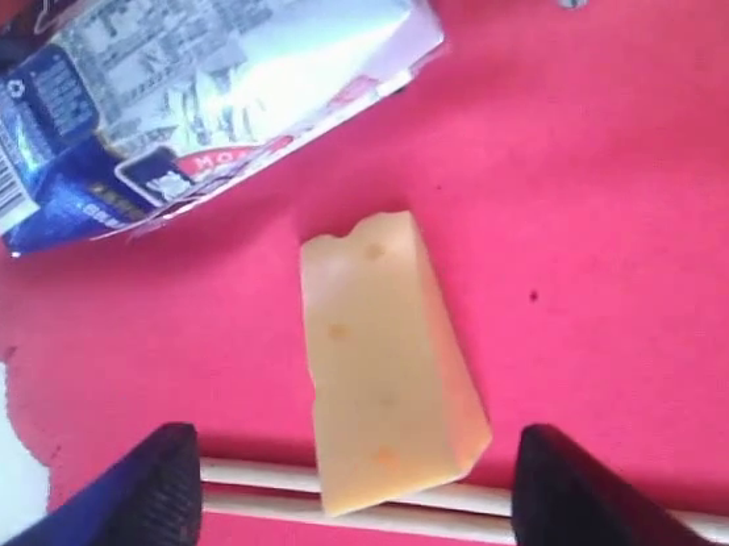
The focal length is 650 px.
Q1. Give me the fingertip distance to the yellow cheese wedge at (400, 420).
A) 0.03 metres B) 0.04 metres
A1. A) 0.03 metres

